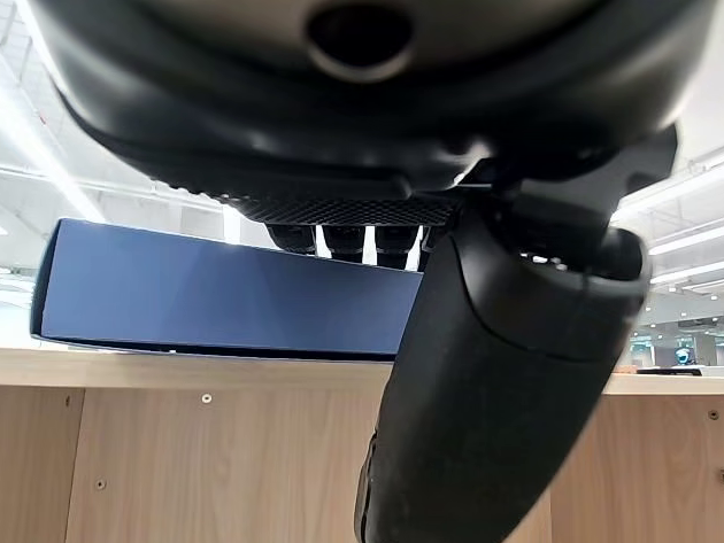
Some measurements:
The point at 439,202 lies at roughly 0.074 m from the camera.
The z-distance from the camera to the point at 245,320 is 0.112 m.
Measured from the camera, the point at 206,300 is 0.110 m away.
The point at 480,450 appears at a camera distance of 0.061 m.
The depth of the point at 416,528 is 0.072 m.
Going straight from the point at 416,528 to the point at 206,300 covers 0.084 m.
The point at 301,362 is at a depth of 0.137 m.
